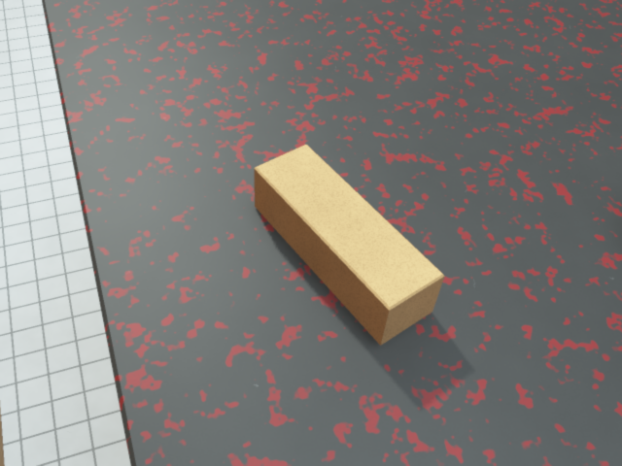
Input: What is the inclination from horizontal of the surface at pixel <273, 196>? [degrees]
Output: 89 deg
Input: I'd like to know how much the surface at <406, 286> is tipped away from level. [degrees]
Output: 0 deg
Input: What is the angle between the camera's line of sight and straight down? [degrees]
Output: 41 deg
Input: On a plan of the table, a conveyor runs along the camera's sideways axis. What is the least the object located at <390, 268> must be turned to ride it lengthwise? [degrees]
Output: 54 deg
